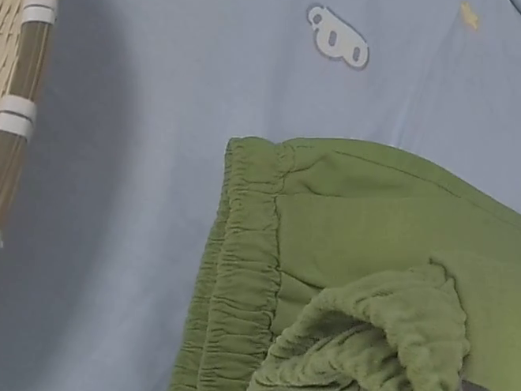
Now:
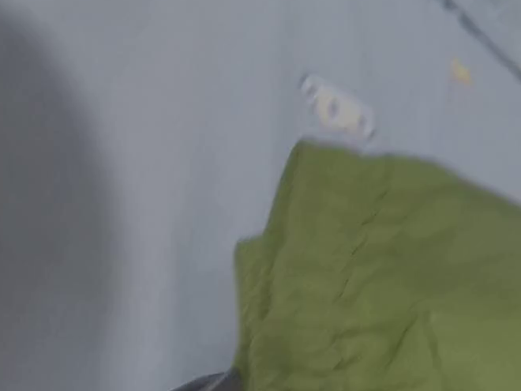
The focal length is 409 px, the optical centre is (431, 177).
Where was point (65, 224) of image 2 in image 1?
[94, 111]
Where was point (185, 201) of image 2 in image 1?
[192, 103]
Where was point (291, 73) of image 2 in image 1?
[301, 1]
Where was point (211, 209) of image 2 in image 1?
[211, 112]
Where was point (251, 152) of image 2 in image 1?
[252, 69]
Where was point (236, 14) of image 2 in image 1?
out of view
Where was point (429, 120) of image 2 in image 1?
[424, 60]
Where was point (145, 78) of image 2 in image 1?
out of view
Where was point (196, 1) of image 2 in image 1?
out of view
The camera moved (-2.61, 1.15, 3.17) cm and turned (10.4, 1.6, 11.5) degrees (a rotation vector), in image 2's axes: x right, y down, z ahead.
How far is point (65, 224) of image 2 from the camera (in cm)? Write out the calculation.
In image 1: (94, 111)
Lens distortion: too large to triangulate
Depth by eye ≈ 10.7 cm
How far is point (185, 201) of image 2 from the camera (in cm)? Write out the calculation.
In image 1: (192, 103)
Lens distortion: too large to triangulate
Depth by eye ≈ 14.5 cm
